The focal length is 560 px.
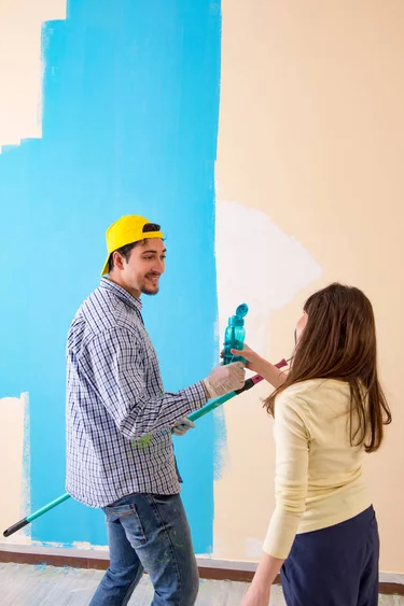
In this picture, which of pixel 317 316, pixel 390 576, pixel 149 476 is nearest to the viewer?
pixel 317 316

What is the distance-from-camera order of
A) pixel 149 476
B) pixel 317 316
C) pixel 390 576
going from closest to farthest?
pixel 317 316, pixel 149 476, pixel 390 576

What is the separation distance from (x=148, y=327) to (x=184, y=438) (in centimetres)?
47

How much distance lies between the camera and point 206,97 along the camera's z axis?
7.24 feet

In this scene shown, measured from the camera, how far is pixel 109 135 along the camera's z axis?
89.7 inches

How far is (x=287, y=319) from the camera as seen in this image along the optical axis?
2190mm

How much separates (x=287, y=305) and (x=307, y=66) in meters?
0.91

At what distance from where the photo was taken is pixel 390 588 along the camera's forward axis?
2134mm

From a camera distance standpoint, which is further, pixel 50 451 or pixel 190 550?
pixel 50 451

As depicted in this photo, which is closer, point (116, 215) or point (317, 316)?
point (317, 316)

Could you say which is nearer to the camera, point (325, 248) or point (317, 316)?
point (317, 316)

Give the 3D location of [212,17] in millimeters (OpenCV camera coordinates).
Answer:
(42, -1112, 2186)

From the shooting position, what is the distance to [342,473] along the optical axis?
1.13 meters

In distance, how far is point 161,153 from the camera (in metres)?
2.25

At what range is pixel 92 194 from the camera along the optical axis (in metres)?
2.29

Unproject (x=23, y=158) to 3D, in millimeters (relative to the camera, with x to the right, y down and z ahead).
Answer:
(-742, -599, 2340)

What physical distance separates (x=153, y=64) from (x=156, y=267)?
1028 mm

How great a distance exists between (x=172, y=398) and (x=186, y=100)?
4.36 feet

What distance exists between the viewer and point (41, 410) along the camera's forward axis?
2337mm

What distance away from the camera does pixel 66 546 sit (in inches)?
91.8

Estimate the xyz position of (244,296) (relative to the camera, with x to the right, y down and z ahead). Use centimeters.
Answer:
(17, -3, 221)

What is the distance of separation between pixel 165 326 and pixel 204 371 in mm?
238

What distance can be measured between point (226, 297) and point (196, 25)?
107cm
